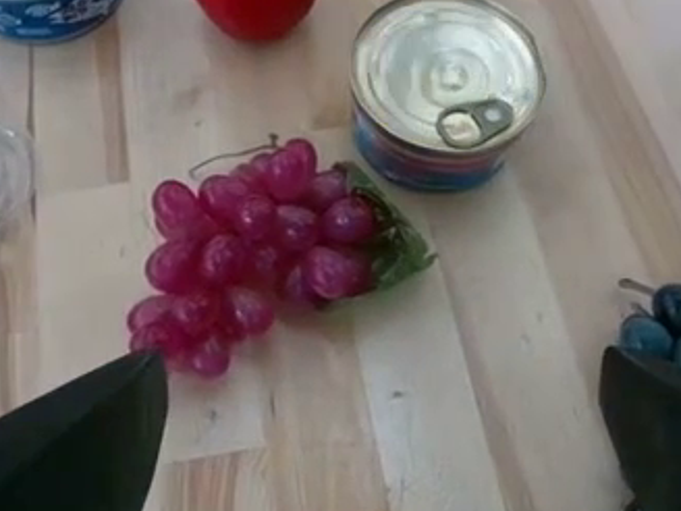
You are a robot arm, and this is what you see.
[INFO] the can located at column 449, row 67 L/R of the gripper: right
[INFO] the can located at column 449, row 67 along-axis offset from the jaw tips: 20.5 cm
